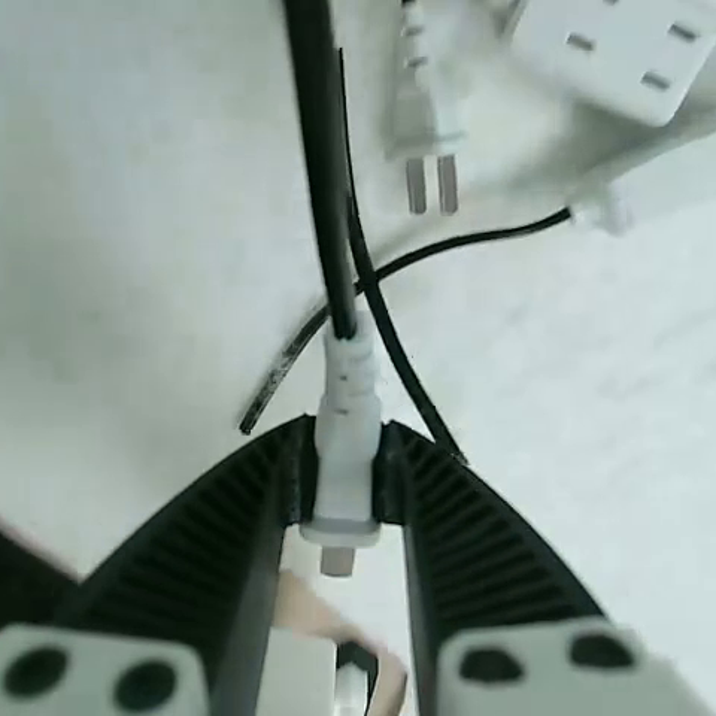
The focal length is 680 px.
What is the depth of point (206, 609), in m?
0.086
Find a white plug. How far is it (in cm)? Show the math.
Pixel: (697, 163)
Edges: (668, 133), (697, 202)
Size in the image = sqrt((697 - 668)^2 + (202 - 133)^2) = 75 px
Real size: about 1.9 cm
Depth = focal length * real size / size in the image = 680 * 1.9 / 75 = 17.2 cm
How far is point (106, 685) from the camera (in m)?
0.070
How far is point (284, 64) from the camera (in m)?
0.191
